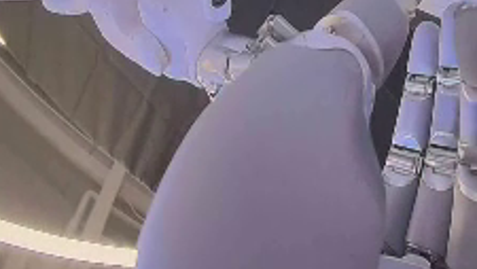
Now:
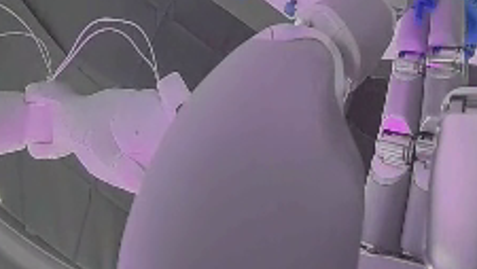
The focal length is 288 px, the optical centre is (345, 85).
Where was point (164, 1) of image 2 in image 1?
out of view
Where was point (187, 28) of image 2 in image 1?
out of view
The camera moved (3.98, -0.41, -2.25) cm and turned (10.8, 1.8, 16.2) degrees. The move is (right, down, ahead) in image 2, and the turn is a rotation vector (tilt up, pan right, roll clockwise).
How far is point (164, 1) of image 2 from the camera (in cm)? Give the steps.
In image 1: out of view, so can't triangulate
Estimated depth ≈ 110.0 cm
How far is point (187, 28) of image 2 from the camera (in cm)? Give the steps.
In image 1: out of view, so can't triangulate
Estimated depth ≈ 113.7 cm
